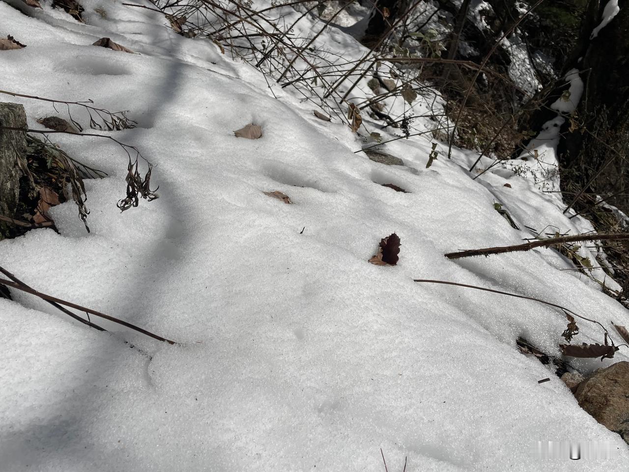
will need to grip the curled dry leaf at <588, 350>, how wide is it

It measures about 0.8 inches.

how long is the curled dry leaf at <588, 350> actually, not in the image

3.8 inches.

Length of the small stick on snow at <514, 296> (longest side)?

That's around 13.3 inches.

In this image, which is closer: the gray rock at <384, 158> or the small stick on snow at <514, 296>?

The nearer one is the small stick on snow.

